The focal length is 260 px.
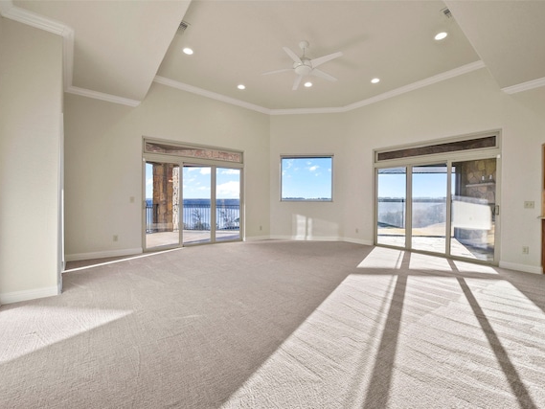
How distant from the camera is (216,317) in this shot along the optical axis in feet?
8.19

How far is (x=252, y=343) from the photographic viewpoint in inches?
80.4

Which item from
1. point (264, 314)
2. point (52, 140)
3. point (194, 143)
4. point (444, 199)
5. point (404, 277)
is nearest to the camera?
point (264, 314)

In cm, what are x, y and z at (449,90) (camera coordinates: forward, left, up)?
(504, -349, 224)

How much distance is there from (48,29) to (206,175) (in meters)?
3.78

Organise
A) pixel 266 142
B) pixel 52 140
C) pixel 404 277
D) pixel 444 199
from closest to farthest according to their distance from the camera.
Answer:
pixel 52 140 → pixel 404 277 → pixel 444 199 → pixel 266 142

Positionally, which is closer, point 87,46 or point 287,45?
point 87,46

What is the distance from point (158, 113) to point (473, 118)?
6.25 m

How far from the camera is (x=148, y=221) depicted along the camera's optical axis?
18.7 ft

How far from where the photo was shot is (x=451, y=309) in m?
2.63

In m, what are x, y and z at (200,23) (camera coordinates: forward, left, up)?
(3.78, 1.03, 2.62)

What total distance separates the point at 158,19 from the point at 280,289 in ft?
11.7

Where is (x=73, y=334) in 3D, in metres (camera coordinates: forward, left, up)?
(2.19, 1.64, -1.08)

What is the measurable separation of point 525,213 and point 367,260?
8.63ft

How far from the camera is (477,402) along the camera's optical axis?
143cm

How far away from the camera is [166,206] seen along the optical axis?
19.4 ft

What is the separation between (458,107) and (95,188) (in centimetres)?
714

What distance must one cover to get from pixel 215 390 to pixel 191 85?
6.02m

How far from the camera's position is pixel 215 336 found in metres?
2.15

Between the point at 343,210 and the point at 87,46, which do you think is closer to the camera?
the point at 87,46

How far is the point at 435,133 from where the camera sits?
5.27m

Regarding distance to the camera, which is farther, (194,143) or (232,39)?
(194,143)

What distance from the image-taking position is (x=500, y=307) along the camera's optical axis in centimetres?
269
